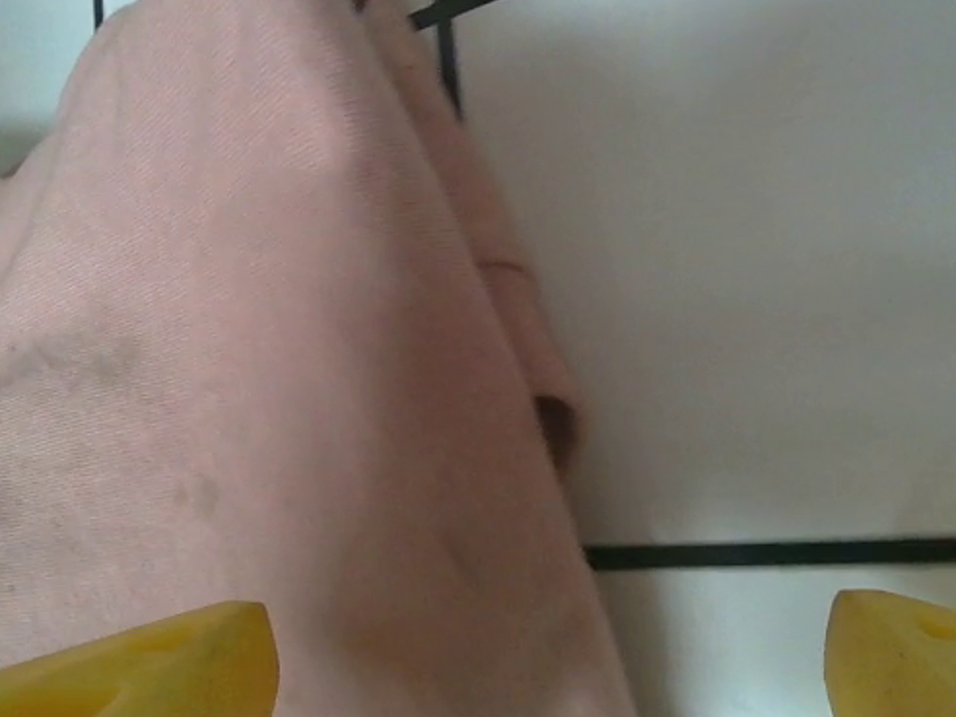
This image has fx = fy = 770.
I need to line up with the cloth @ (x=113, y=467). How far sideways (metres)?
Left by 0.076 metres
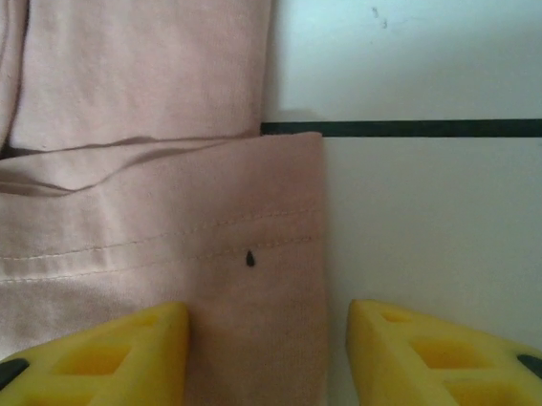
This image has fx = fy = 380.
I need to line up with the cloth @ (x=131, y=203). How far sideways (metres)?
Left by 0.039 metres
